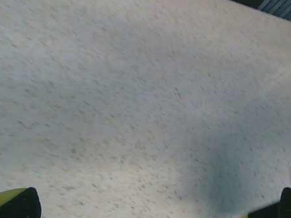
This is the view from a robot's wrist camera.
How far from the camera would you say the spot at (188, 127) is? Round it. 0.34 metres
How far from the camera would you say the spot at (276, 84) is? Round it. 0.48 metres
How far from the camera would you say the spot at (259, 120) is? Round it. 0.41 metres
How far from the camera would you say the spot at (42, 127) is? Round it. 0.27 metres
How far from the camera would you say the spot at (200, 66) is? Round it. 0.41 metres
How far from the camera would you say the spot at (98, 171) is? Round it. 0.27 metres
